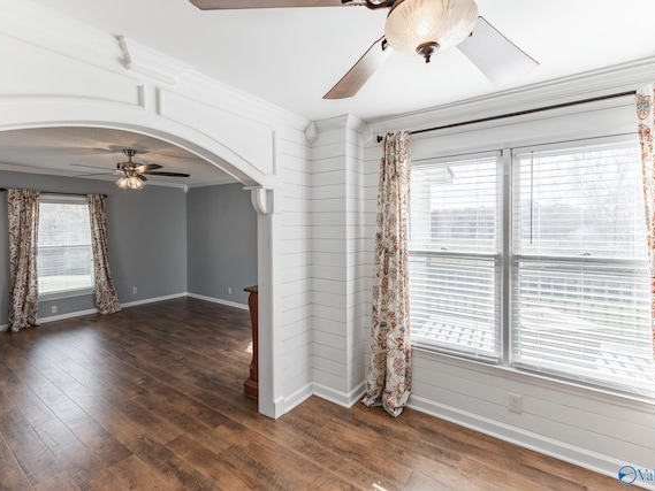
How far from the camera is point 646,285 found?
2.08 m

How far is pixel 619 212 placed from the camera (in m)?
2.15

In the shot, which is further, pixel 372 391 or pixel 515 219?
pixel 372 391

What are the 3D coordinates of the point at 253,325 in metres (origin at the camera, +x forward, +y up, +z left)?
(3.15, -0.77, 0.71)

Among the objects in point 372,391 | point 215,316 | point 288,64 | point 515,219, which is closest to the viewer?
point 288,64

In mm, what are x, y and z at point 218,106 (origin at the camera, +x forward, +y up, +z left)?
(2220, 944, 744)

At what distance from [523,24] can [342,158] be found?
1.53m

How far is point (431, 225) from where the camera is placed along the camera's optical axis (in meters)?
2.83

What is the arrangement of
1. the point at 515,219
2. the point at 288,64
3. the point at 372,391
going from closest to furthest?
the point at 288,64
the point at 515,219
the point at 372,391

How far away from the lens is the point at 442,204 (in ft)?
9.08

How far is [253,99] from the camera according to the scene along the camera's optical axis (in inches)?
95.5

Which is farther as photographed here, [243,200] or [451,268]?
[243,200]

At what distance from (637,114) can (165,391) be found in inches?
167

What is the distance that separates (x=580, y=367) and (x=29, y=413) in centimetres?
434

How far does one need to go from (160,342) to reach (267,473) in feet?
10.2

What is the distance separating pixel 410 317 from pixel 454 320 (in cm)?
36

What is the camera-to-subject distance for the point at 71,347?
4.31m

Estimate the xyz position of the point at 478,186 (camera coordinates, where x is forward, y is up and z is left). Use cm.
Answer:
(260, 46, -118)

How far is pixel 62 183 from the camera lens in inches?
220

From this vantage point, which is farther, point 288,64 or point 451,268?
point 451,268

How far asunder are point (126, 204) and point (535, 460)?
7100mm

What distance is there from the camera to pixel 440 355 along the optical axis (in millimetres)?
2774

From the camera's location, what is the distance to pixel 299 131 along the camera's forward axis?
2958 millimetres
